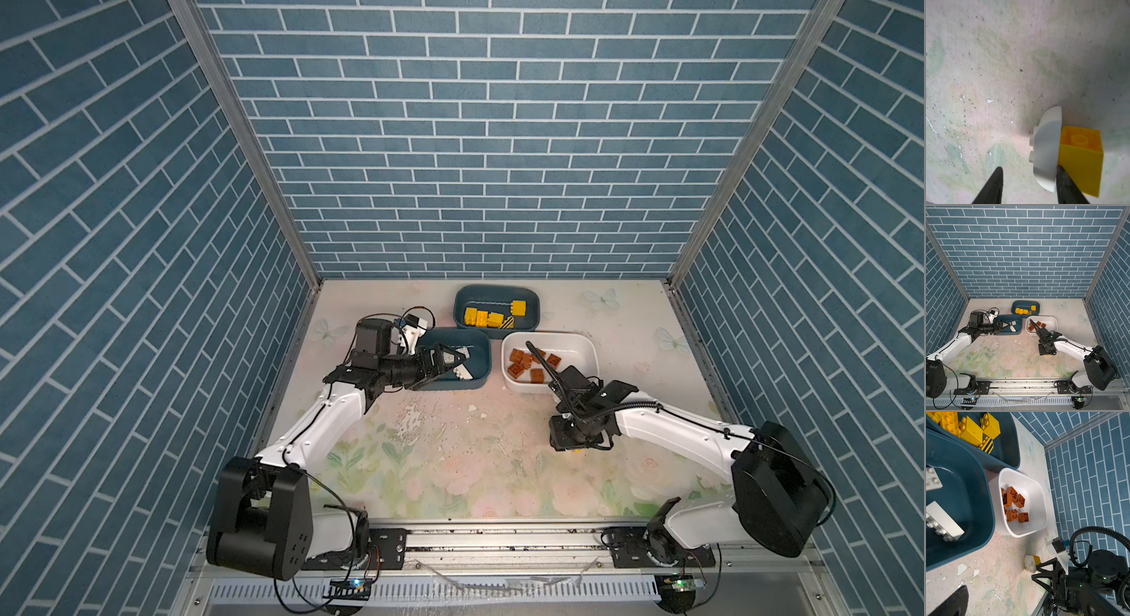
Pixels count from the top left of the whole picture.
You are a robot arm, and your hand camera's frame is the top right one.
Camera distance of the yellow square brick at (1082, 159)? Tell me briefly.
Measured from the camera, the yellow square brick at (1082, 159) is 7.8 cm away.
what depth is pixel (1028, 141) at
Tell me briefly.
Seen from the camera, pixel (1028, 141) lies at a depth of 12.6 cm.
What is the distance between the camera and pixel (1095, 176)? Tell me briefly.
Seen from the camera, pixel (1095, 176) lies at a depth of 7.6 cm.
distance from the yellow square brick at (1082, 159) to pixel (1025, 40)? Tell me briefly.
The estimated distance from pixel (1025, 40) to the yellow square brick at (1082, 159) is 9.7 cm.
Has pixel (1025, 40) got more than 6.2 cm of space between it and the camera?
yes
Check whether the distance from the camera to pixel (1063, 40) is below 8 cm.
no
